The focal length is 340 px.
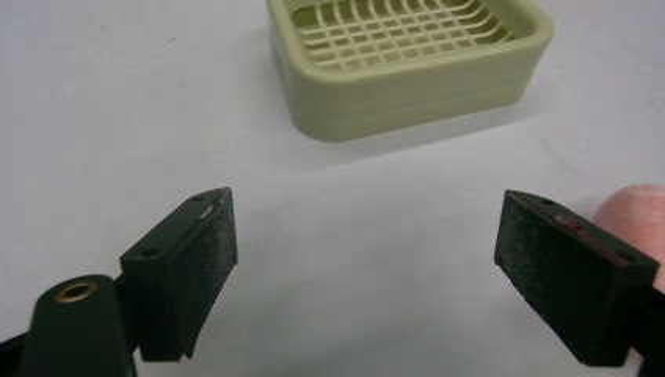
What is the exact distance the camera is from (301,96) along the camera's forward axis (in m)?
0.141

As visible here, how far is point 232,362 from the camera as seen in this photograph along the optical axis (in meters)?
0.107

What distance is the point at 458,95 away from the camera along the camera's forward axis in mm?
153

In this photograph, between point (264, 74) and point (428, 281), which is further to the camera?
point (264, 74)

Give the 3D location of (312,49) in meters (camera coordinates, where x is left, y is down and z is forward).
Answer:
(0.010, -0.069, 0.168)

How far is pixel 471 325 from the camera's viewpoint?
114 millimetres

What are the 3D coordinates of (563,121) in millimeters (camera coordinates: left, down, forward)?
(-112, -33, 164)

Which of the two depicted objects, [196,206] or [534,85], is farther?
[534,85]

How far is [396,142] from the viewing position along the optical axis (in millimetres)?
156

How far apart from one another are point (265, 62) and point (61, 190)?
0.112 metres

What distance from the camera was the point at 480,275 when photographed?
12.3cm

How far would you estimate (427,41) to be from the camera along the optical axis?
0.174m

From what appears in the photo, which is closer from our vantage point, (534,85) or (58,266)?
(58,266)

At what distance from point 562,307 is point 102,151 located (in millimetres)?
175

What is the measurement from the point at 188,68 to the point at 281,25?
0.063 meters

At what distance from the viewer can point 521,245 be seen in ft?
0.270

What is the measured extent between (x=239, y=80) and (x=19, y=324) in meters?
0.130

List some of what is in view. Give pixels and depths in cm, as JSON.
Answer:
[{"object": "pale green soap dish", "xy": [408, 63], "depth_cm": 13.5}]
